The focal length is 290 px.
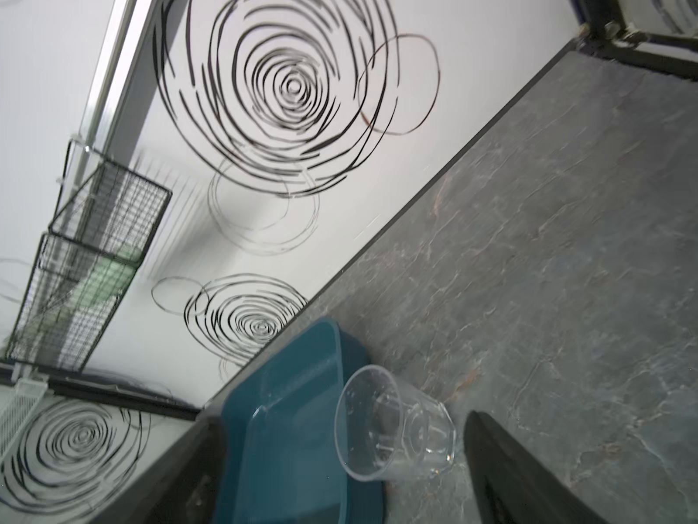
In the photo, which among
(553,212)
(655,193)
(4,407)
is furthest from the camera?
(4,407)

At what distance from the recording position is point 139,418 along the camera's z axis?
0.821m

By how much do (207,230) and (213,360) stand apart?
41.5 centimetres

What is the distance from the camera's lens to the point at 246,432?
54.5 cm

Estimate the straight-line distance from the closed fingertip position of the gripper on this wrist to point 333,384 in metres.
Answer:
0.366

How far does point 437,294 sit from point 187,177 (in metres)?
0.423

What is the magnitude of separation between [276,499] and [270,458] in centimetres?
6.2

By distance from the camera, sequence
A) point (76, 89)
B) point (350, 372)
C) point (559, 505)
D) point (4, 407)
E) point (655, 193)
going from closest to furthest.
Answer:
1. point (559, 505)
2. point (655, 193)
3. point (350, 372)
4. point (76, 89)
5. point (4, 407)

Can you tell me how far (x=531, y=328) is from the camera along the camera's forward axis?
26.9 centimetres

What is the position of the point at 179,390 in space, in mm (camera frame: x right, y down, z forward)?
(-513, 361, 876)

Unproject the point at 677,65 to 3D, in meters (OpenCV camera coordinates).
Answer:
(0.302, -0.169, 0.274)

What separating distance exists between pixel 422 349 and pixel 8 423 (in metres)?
0.902

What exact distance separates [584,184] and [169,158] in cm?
54.0

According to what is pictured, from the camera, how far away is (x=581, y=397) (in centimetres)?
22.3

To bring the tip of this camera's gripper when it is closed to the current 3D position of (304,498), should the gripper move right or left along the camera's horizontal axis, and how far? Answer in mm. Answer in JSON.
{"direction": "left", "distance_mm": 56}

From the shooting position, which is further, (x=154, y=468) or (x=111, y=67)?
(x=111, y=67)

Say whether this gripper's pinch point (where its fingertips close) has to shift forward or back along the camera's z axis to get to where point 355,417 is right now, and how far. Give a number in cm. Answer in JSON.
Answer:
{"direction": "forward", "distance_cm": 20.2}

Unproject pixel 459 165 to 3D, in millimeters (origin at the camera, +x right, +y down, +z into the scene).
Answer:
(162, -134, 434)

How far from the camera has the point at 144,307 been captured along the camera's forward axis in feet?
2.138

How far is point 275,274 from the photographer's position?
0.616m

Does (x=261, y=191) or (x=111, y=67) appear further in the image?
(x=261, y=191)

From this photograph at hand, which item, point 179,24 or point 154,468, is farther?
point 179,24

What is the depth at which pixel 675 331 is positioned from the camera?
0.200 metres

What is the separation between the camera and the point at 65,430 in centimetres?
71.3

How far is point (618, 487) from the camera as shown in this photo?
0.191m

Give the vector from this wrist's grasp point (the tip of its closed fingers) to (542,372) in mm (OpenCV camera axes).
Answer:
(164, 36, 153)
